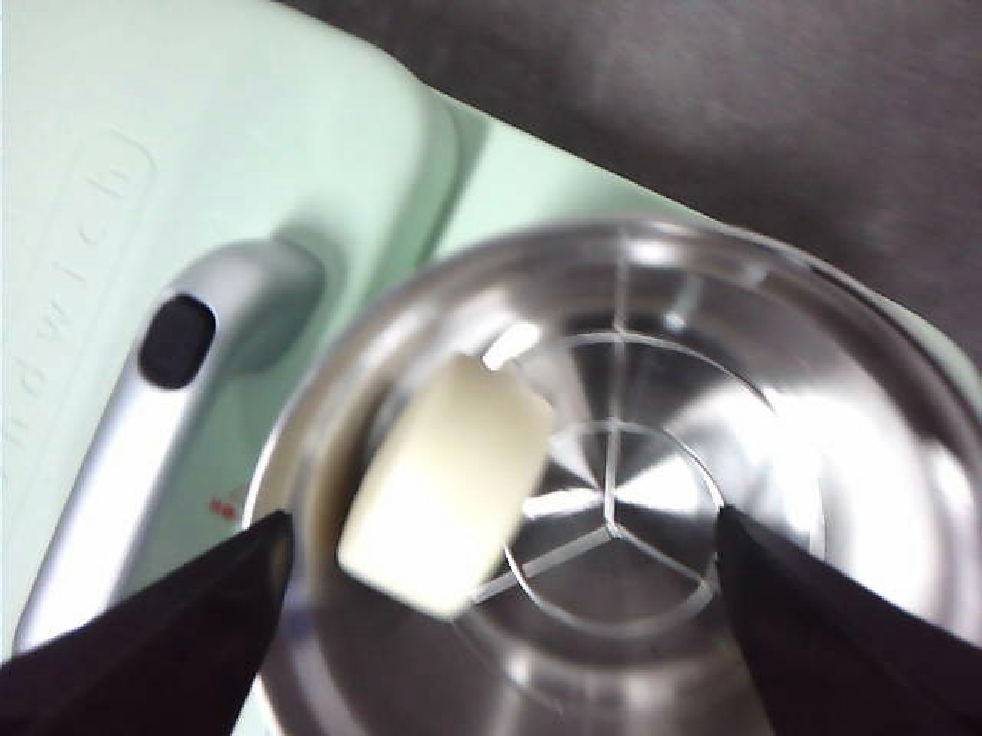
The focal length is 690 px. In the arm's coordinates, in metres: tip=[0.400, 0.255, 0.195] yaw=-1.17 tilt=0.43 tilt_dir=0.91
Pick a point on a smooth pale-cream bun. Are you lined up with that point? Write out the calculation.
Smooth pale-cream bun: pixel (445, 486)
Where the gripper would land: (538, 498)
Error right in the picture ~ -0.019 m
Error up in the picture ~ 0.003 m
Picture right, in the arm's axes = (cos(yaw), sin(yaw)) = (cos(-1.17), sin(-1.17)) = (0.390, -0.921)
Picture up, in the arm's axes = (-sin(yaw), cos(yaw)) = (0.921, 0.390)
Move = error right * picture right + error up * picture up = -0.019 * (0.390, -0.921) + 0.003 * (0.921, 0.390) = (-0.005, 0.019) m
Goal = tip + move = (0.400, 0.255) + (-0.005, 0.019) = (0.395, 0.274) m
Length of the move = sqrt((-0.005)**2 + 0.019**2) = 0.01965 m
Lined up (within 0.02 m)? 0.01965 < 0.02, so yes
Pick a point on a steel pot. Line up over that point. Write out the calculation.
Steel pot: pixel (675, 460)
Where the gripper would land: (538, 498)
Error right in the picture ~ 0.031 m
Error up in the picture ~ 0.005 m
Picture right, in the arm's axes = (cos(yaw), sin(yaw)) = (cos(-1.17), sin(-1.17)) = (0.390, -0.921)
Picture up, in the arm's axes = (-sin(yaw), cos(yaw)) = (0.921, 0.390)
Move = error right * picture right + error up * picture up = 0.031 * (0.390, -0.921) + 0.005 * (0.921, 0.390) = (0.017, -0.027) m
Goal = tip + move = (0.400, 0.255) + (0.017, -0.027) = (0.417, 0.228) m
Length of the move = sqrt(0.017**2 + (-0.027)**2) = 0.032 m
Already lined up (within 0.02 m)? 0.032 >= 0.02, so no
